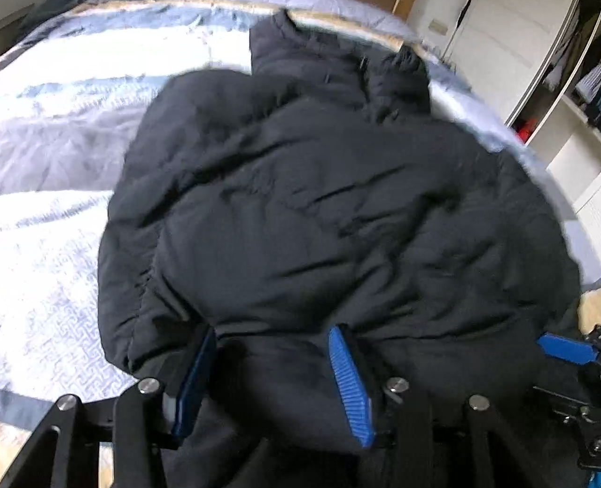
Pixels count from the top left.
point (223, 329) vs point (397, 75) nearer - point (223, 329)
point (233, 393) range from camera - 97 mm
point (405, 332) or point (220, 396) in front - point (220, 396)
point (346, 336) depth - 99 mm
